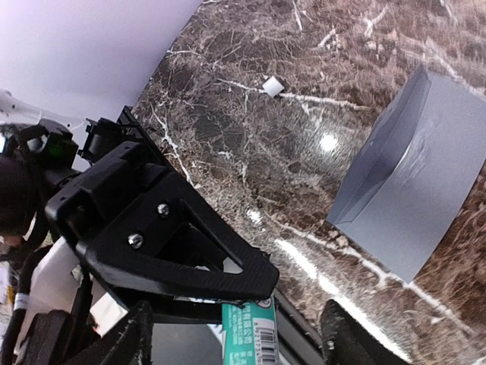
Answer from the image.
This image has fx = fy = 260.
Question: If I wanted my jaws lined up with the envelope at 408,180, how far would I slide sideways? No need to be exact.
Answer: 180 millimeters to the right to line up with the envelope at 408,180.

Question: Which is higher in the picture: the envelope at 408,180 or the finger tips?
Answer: In the picture, the envelope at 408,180 appears higher than the finger tips.

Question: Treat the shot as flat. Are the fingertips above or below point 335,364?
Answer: The fingertips appear above point 335,364 in the shot.

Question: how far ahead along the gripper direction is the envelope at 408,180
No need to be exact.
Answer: 149 millimeters along the approach axis.

